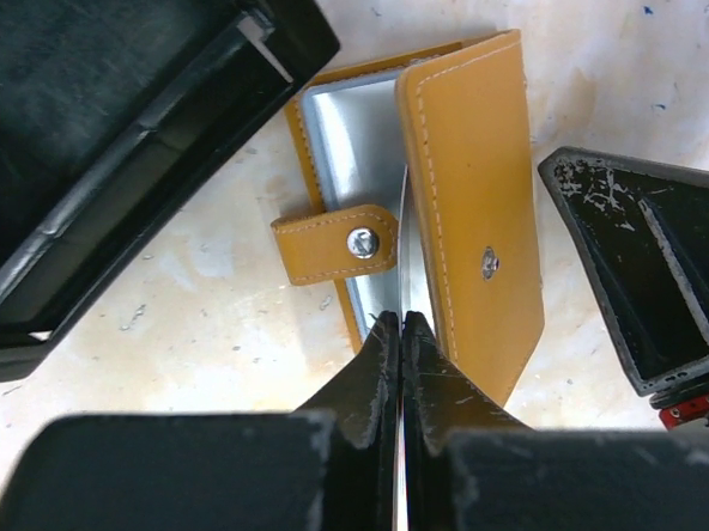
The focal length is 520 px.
Prompt: Quick one: depth of the spot at pixel (84, 176)?
Response: approximately 11.4 cm

Prompt: what is distance of the spot at pixel (164, 365) to the camera
Response: approximately 18.3 cm

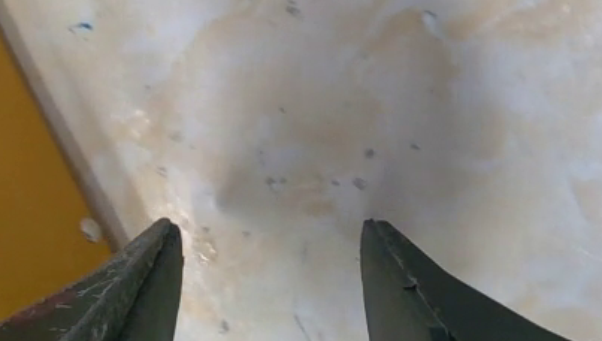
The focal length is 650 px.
Prompt: Quick one: depth of the spot at pixel (60, 21)?
Response: approximately 15.8 cm

Prompt: what is distance of the spot at pixel (9, 192) to the camera
Response: approximately 15.0 cm

